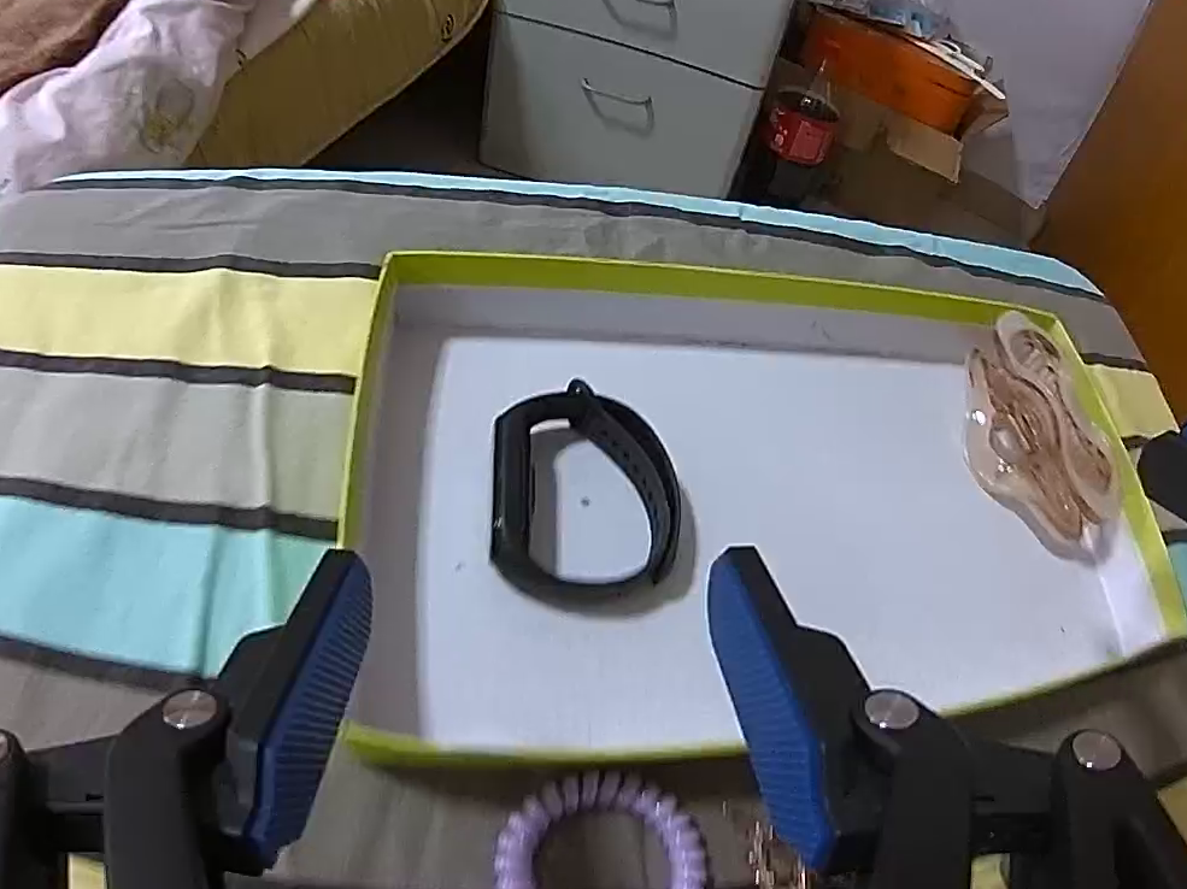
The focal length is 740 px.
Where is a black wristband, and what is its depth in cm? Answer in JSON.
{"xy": [604, 421], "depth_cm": 21.9}
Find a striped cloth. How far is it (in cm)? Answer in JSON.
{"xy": [101, 481], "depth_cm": 20.1}
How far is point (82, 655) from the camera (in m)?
0.167
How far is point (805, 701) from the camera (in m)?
0.078
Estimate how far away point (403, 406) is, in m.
0.232
